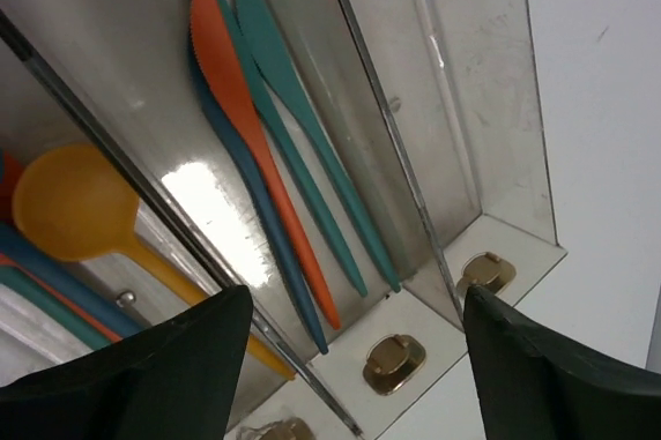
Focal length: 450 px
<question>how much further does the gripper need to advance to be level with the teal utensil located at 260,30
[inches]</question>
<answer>3.7 in</answer>
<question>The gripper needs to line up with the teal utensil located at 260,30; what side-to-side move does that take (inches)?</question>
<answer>left: 1.4 in</answer>
